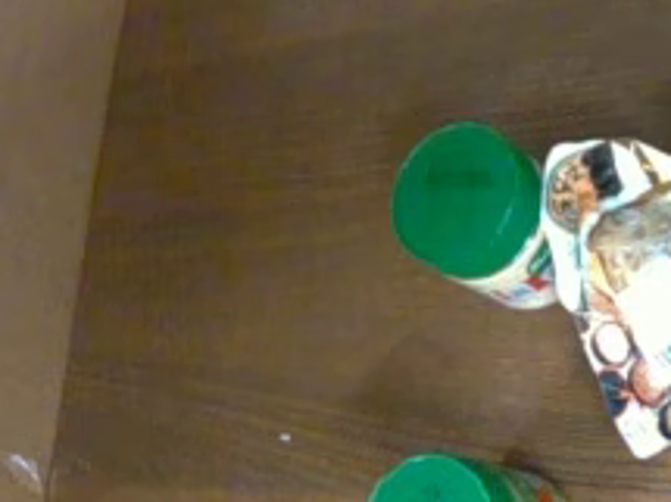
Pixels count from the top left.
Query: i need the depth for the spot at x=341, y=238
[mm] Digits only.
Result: 602
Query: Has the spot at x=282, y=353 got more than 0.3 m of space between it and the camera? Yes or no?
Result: Yes
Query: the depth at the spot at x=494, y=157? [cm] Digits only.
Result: 44.7
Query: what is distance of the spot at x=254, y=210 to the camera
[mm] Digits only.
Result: 651
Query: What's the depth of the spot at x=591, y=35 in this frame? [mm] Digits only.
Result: 533
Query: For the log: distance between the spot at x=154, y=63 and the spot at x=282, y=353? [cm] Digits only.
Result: 24.9
